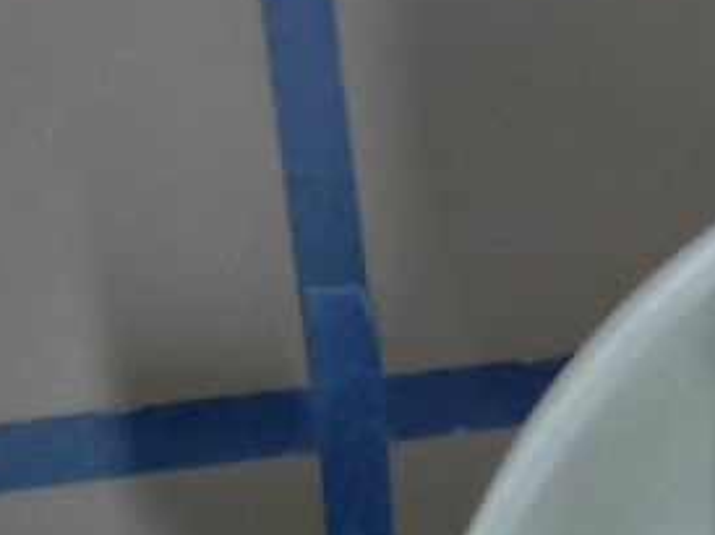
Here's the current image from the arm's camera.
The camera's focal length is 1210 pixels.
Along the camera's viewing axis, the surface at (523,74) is 16.9 centimeters out.
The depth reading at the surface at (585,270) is 17.2 centimeters.
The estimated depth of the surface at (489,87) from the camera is 16.9 centimeters.
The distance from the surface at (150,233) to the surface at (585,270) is 6.2 centimeters.
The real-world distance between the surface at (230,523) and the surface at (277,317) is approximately 3.2 centimeters.
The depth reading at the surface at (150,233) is 17.3 centimeters.
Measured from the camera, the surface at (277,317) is 17.4 centimeters away.
